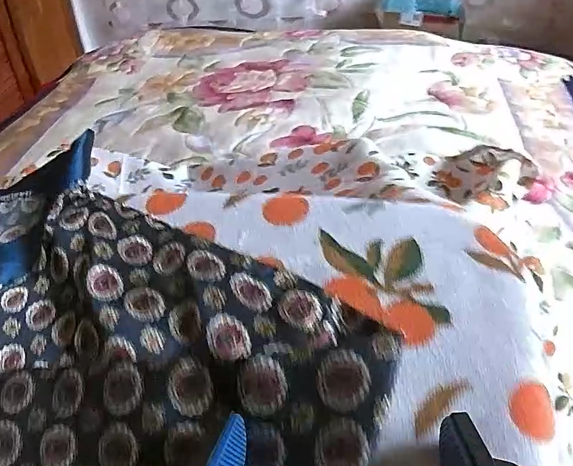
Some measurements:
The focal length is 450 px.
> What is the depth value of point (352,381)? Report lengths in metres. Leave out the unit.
0.122
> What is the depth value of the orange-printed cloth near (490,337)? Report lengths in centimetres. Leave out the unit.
13.8
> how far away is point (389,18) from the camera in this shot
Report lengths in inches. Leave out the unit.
60.2
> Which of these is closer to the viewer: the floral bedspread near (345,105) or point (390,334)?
point (390,334)
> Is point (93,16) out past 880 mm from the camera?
yes
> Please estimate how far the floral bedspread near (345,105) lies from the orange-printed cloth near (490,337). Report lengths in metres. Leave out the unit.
0.750
